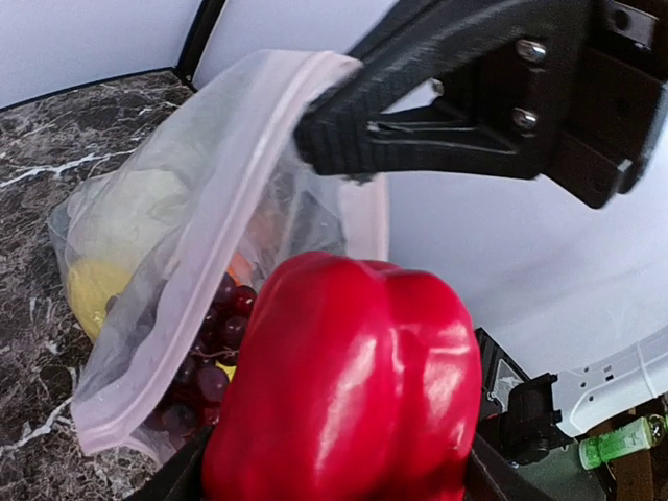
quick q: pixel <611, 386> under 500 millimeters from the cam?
Yes.

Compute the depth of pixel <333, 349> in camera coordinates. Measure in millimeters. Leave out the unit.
64

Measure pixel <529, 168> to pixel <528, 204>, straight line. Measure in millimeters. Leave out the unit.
412

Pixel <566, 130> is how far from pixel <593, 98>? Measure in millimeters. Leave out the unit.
15

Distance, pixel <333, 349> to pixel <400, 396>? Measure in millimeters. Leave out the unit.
18

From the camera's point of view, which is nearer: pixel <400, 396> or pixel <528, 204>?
pixel <400, 396>

